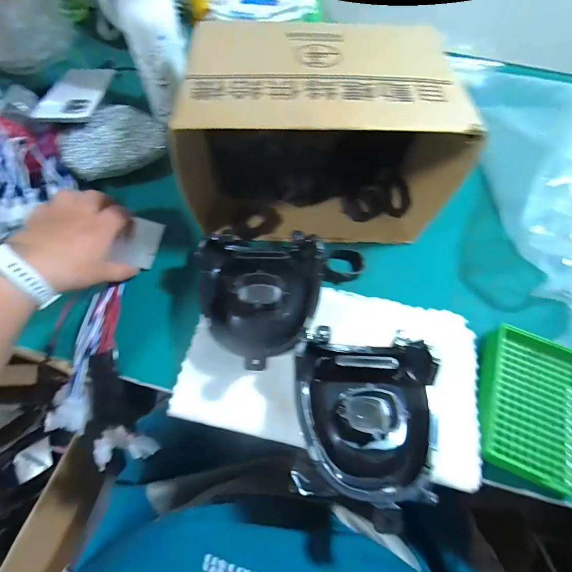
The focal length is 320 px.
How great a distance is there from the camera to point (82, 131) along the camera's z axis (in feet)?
1.355

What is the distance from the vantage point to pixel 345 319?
1.184ft

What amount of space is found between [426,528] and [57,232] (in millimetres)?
550

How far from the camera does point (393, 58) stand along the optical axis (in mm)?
317

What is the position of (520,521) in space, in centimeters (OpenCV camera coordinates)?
(44.3, 44.5, 59.8)

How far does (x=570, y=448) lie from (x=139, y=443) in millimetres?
427

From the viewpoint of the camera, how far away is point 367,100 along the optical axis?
27.9cm

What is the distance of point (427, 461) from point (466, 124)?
0.283m

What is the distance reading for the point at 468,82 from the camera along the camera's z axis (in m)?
0.509

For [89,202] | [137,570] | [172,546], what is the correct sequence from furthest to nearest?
1. [89,202]
2. [172,546]
3. [137,570]

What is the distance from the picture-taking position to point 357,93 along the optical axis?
0.921 ft

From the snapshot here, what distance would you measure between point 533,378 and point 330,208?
290mm

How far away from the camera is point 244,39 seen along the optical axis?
32.0cm

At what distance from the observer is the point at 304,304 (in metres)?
0.331

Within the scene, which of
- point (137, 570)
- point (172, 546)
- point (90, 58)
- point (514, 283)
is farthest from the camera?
point (90, 58)

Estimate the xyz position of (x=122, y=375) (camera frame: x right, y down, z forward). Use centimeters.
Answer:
(-16.7, 9.2, 32.4)

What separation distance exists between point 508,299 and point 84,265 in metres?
0.465

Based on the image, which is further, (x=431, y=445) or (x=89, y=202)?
(x=89, y=202)

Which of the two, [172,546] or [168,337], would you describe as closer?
[172,546]

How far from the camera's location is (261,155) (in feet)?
1.252

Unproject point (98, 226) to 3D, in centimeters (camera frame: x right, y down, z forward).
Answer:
(-19.2, -6.1, 32.4)
